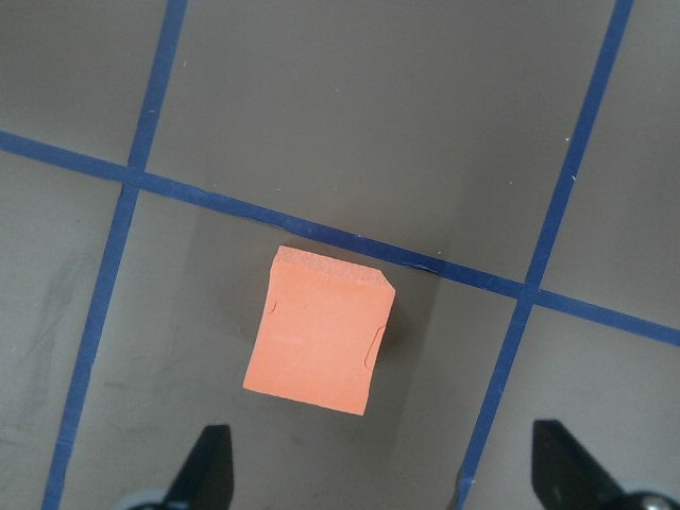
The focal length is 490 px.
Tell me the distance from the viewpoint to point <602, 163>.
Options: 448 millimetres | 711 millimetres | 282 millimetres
282 millimetres
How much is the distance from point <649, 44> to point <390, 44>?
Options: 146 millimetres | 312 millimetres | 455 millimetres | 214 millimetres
146 millimetres
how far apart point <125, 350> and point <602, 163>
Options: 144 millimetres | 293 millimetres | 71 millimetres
293 millimetres
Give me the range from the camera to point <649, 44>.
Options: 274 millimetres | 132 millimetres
274 millimetres
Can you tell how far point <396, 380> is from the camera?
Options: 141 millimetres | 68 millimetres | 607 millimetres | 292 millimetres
292 millimetres
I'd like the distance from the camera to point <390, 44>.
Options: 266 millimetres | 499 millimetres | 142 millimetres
266 millimetres
